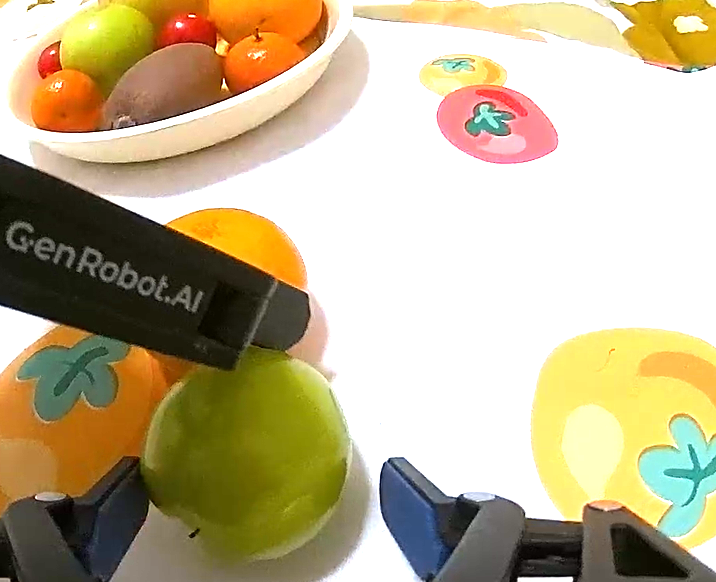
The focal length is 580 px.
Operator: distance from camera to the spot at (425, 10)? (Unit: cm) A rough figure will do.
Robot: The depth is 68 cm.
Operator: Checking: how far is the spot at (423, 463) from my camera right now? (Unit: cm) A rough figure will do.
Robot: Approximately 17 cm.
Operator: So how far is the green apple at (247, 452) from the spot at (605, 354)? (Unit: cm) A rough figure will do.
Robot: I'd say 14 cm.
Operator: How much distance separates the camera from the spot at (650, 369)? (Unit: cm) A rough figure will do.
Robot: 19 cm.
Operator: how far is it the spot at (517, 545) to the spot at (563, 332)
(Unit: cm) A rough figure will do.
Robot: I get 13 cm.
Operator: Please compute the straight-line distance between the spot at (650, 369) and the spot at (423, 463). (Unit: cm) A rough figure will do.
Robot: Best guess: 9 cm.
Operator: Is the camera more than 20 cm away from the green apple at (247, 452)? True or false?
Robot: false
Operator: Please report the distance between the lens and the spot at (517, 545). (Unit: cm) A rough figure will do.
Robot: Estimated at 8 cm.
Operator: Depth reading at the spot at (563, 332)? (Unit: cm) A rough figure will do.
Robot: It's about 20 cm away.
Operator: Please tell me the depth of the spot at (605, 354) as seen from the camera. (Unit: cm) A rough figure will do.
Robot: The depth is 19 cm.
